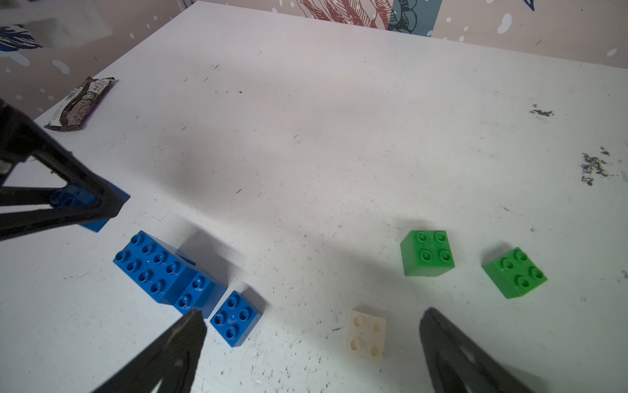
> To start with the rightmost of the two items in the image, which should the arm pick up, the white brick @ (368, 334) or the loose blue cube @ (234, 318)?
the white brick
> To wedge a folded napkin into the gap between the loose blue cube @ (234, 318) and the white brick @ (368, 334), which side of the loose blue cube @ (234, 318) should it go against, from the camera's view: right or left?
right
